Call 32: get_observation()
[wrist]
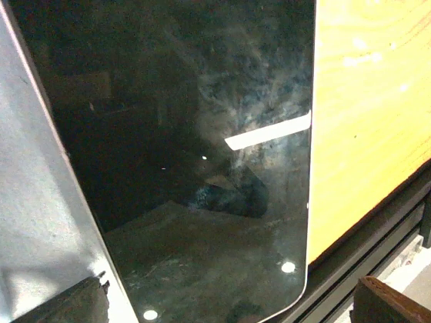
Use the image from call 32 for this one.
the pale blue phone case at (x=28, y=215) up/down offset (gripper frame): up: 0.030 m
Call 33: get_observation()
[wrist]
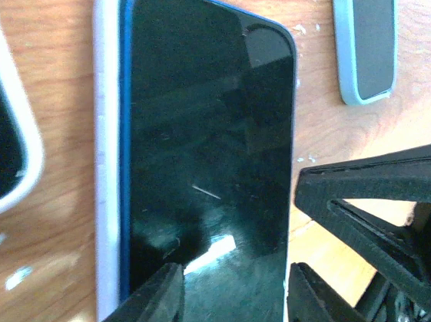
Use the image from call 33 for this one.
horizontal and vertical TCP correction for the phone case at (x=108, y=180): left: 0.037 m; up: 0.033 m
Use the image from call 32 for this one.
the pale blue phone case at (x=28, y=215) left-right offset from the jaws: left: 0.055 m
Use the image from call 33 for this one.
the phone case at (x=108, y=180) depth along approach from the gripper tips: 0.006 m
